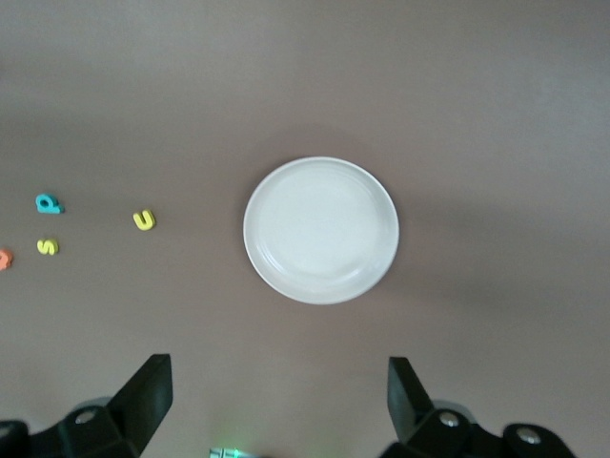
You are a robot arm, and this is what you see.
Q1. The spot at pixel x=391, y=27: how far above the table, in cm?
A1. 0.0 centimeters

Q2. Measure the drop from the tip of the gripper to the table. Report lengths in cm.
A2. 33.7 centimeters

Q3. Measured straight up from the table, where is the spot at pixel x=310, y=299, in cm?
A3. 1.6 centimeters

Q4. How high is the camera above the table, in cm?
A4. 47.1 centimeters

